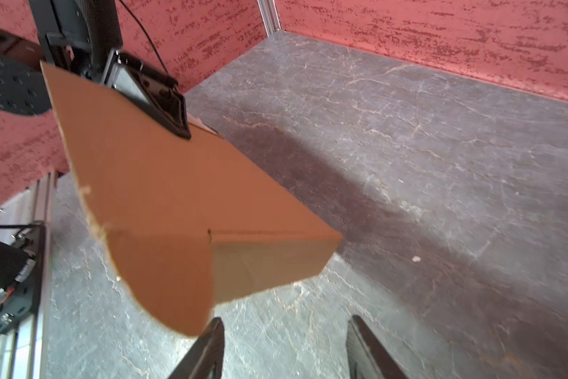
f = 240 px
(1) Would the gripper have to move left or right to meet the cardboard at [206, 235]?
Solution: left
(2) How much approach distance remains between the fingertips and the cardboard at [206, 235]?
Solution: about 0.7 inches
